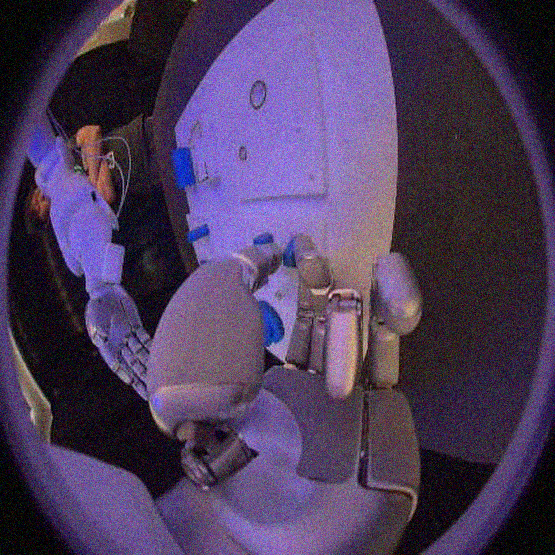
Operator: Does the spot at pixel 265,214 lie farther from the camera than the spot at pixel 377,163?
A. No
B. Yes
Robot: B
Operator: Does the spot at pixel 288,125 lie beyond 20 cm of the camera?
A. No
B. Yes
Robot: A
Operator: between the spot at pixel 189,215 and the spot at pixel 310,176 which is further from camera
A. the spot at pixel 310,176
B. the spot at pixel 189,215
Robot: B
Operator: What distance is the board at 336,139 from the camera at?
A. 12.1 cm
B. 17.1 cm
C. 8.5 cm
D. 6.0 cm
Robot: C
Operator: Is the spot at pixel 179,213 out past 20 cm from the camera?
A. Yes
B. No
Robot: A
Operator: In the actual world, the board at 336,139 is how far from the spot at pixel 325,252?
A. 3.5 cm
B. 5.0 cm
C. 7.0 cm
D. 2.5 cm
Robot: C
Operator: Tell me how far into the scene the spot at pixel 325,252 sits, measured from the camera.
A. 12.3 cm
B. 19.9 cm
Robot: A
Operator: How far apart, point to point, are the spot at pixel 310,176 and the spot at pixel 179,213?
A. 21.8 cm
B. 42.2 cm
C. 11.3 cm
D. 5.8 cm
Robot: B
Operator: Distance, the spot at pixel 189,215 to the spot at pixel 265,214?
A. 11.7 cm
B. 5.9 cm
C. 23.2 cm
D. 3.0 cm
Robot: C
